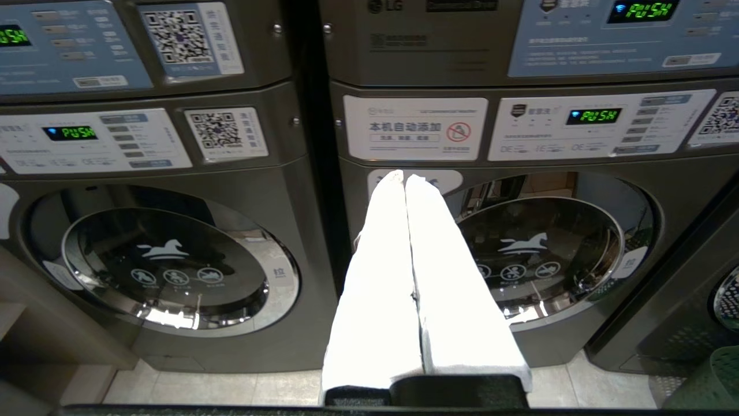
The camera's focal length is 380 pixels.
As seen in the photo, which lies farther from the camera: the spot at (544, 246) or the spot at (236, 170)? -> the spot at (544, 246)
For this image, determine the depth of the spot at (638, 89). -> 480 mm
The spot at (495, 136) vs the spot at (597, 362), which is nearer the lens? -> the spot at (495, 136)
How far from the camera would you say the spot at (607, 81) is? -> 467 mm
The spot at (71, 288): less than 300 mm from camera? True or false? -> false
